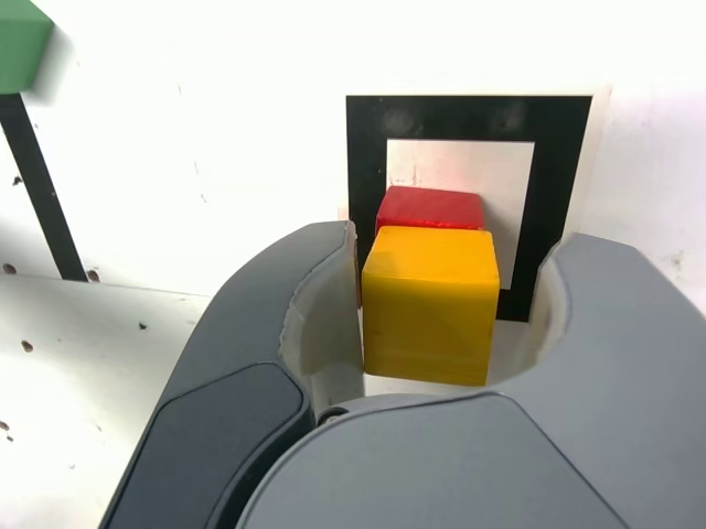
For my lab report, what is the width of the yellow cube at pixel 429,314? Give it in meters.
0.037 meters
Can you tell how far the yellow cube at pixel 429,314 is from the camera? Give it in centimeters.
12.4 centimeters
